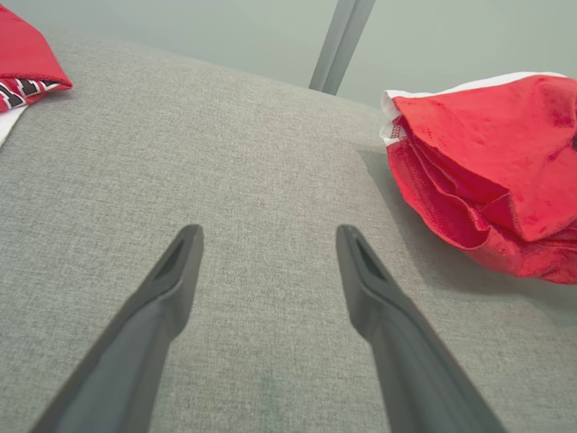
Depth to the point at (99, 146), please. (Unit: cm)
21.1 cm, roughly.
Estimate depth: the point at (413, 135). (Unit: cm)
Maybe 22.7 cm.
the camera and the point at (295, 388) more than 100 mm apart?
Yes
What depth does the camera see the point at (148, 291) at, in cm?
Approximately 7.5 cm.
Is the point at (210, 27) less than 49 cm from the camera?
No
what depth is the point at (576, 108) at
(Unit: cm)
I'd say 24.4 cm.
